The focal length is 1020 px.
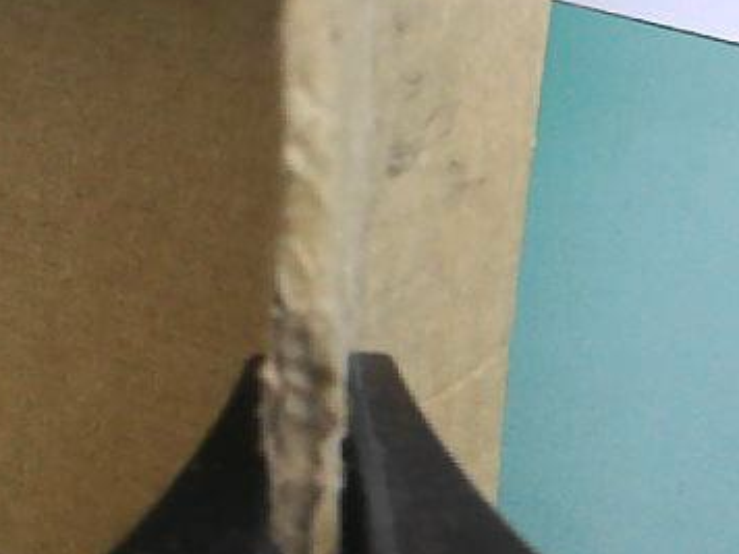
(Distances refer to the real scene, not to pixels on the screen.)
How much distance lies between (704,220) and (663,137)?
0.050 metres

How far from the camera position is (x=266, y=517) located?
8.6 centimetres

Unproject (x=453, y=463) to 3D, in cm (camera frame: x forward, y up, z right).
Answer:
(9.6, -1.7, 0.7)

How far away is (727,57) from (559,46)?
0.086m

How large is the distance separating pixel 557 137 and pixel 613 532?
0.196 metres

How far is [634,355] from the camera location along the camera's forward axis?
49.6cm

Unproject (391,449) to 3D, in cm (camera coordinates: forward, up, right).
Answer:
(9.7, -1.6, 0.2)

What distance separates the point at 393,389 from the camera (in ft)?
0.364

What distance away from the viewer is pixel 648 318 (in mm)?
501

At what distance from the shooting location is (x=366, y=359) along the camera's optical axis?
4.69 inches

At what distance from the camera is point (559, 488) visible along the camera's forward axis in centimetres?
48.3

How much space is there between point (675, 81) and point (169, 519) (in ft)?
1.666

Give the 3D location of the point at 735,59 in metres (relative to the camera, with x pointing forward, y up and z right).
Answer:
(0.545, 0.115, 0.192)

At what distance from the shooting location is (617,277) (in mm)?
511

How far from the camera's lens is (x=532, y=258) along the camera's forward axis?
520mm

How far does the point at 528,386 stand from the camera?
49.9cm
